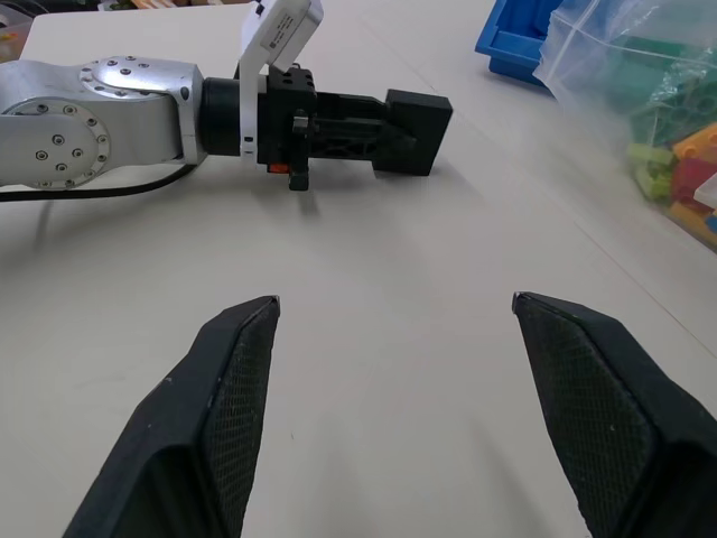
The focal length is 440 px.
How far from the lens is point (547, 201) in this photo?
327mm

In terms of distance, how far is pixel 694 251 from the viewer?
29.7 cm

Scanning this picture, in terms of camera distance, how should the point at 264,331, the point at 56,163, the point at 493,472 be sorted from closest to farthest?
the point at 264,331
the point at 493,472
the point at 56,163

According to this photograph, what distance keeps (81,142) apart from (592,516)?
10.93 inches

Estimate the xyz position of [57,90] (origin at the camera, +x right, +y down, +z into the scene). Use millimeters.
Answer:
(-156, -94, 230)

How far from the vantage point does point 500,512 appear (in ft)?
0.551

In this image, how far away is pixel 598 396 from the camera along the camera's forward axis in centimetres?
6.9

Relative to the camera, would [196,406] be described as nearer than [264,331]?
Yes

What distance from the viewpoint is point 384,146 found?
0.301 m

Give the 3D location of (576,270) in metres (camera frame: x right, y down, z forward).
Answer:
(0.142, 0.001, 0.279)

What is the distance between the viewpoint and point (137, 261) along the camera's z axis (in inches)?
10.21

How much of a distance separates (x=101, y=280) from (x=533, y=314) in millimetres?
237

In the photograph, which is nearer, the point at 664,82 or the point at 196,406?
the point at 196,406

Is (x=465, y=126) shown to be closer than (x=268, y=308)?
No

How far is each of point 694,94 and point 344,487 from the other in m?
0.321

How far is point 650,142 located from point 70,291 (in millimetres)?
401

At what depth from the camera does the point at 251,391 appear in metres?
0.078

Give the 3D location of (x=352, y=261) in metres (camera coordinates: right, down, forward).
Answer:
(0.000, -0.004, 0.270)

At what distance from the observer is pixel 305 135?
26.8cm

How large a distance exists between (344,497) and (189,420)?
0.136 m

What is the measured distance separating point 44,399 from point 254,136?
177 mm

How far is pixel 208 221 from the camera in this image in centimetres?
28.6

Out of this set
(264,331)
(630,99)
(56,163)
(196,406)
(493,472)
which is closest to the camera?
(196,406)
